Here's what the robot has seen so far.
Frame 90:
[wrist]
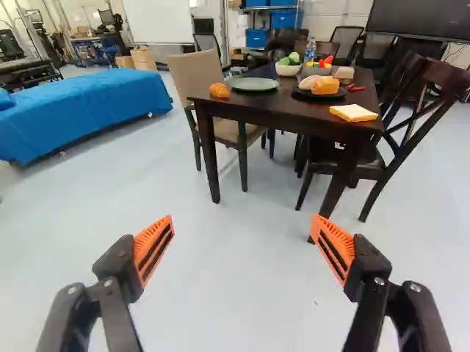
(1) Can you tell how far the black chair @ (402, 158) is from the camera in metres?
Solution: about 0.817 m
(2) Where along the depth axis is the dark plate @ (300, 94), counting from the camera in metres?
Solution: about 0.818 m
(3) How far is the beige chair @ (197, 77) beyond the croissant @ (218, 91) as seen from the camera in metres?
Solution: about 0.384 m
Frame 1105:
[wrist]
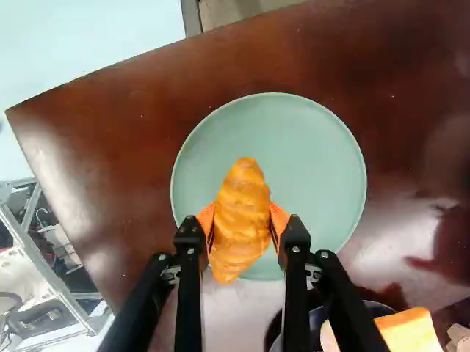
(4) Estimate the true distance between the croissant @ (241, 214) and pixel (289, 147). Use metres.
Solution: about 0.118 m
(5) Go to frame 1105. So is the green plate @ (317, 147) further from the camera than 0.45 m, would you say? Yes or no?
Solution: no
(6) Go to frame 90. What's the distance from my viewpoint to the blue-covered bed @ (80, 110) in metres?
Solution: about 1.704 m
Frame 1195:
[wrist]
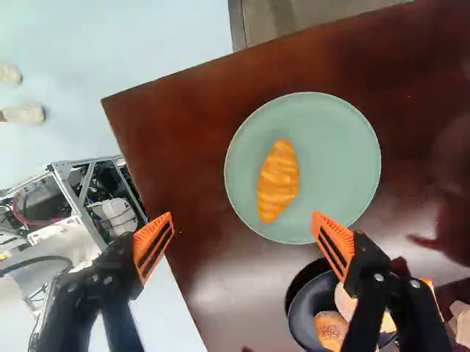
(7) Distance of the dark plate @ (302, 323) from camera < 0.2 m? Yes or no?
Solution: no
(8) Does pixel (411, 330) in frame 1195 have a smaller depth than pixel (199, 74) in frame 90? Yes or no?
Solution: yes
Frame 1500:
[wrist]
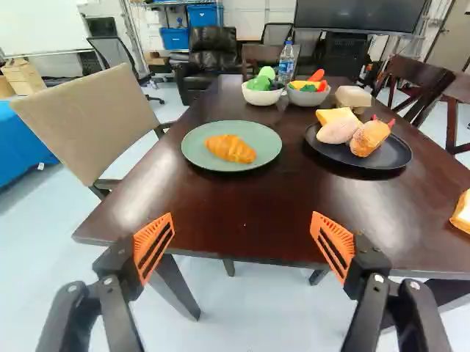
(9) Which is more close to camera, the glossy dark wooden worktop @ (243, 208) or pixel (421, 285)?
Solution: pixel (421, 285)
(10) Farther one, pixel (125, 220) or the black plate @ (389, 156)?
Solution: the black plate @ (389, 156)
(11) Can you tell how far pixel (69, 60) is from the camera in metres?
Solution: about 3.606 m
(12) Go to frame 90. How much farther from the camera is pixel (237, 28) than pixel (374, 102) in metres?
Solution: about 2.740 m
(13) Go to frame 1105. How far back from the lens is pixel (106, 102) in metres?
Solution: about 0.216 m
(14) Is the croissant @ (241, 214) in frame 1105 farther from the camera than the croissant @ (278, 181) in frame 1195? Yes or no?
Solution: no
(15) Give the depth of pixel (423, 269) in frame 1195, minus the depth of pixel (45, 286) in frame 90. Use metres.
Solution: -0.513 m
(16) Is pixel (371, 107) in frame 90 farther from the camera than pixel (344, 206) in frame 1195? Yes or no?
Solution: yes
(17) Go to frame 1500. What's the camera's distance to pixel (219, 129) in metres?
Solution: about 0.526 m
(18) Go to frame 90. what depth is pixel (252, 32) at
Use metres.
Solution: about 3.405 m
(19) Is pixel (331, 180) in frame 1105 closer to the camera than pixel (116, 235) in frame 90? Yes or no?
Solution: yes
